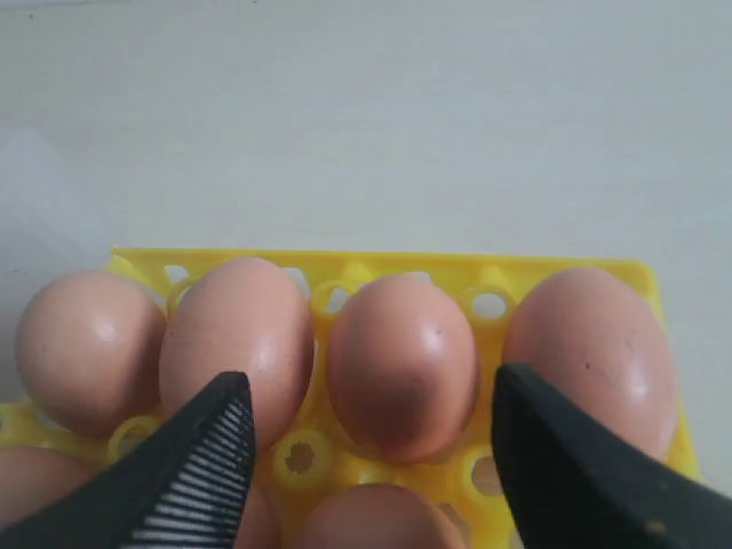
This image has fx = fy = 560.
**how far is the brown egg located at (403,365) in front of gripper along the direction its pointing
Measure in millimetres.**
~15 mm

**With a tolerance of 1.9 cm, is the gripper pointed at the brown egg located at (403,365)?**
yes

